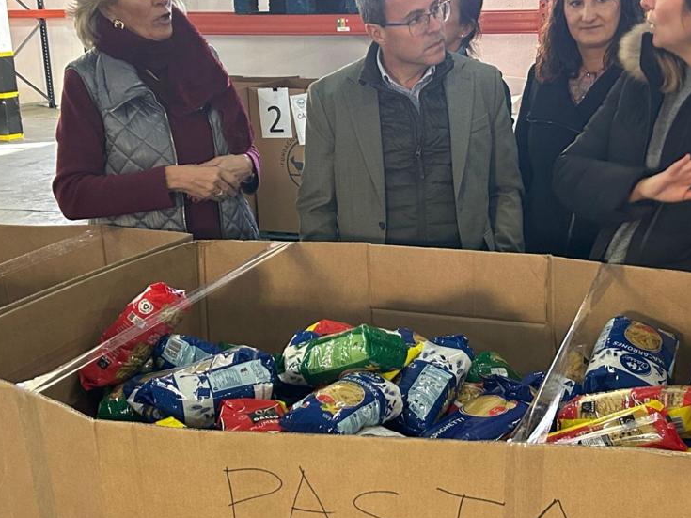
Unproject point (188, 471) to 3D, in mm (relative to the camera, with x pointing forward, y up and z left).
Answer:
(870, -208, 153)

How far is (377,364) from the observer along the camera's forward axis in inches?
47.2

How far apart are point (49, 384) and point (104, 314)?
1.17 feet

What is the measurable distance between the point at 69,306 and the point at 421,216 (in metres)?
0.95

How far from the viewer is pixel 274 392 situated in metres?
1.24

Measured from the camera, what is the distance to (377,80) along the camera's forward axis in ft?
6.72

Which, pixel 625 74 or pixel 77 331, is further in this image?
pixel 625 74

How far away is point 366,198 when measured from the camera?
2047mm

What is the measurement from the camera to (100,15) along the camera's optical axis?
204cm

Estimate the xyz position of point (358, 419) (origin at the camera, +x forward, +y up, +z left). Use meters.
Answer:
(1.05, -0.19, -0.02)

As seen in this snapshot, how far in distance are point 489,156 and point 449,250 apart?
0.74 m

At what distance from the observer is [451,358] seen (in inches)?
47.5

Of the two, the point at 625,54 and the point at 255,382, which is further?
the point at 625,54

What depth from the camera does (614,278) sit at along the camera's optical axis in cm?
131

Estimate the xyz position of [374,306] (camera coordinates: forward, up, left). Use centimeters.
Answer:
(148, -8, -5)

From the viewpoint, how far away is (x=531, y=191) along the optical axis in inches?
93.5

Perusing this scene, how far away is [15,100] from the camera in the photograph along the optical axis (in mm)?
9658

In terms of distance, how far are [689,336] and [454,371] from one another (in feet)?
1.22

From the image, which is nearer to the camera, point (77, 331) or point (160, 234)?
point (77, 331)

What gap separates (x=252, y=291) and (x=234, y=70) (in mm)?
4053

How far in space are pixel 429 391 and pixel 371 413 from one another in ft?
0.35

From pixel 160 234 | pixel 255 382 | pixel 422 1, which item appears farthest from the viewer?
pixel 422 1

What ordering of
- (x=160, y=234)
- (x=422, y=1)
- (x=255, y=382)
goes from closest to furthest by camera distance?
(x=255, y=382) → (x=160, y=234) → (x=422, y=1)
